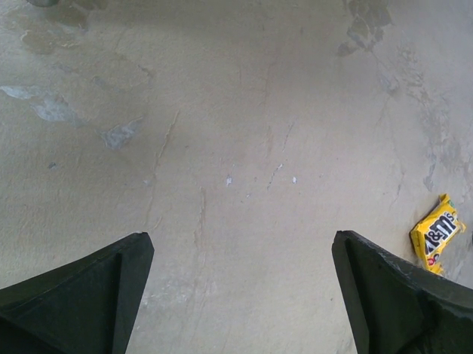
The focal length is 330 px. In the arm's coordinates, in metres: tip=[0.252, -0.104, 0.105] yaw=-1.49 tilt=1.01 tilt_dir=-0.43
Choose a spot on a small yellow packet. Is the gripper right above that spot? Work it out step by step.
Small yellow packet: at (432, 233)
Going straight down, the gripper lands at: (163, 219)
Gap right in the picture ≈ 0.368 m
Gap up in the picture ≈ -0.042 m
Picture right, in the arm's axes = (cos(yaw), sin(yaw)) = (cos(-1.49), sin(-1.49)) = (0.081, -0.997)
Picture up, in the arm's axes = (-sin(yaw), cos(yaw)) = (0.997, 0.081)
Move = gap right × picture right + gap up × picture up = 0.368 × (0.081, -0.997) + (-0.042) × (0.997, 0.081) = (-0.012, -0.370) m
Target = tip + move = (0.252, -0.104) + (-0.012, -0.370) = (0.240, -0.474) m
Length of the move = √((-0.012)² + (-0.370)²) = 0.370 m
Lined up (within 0.02 m)? 0.370 ≥ 0.02, so no
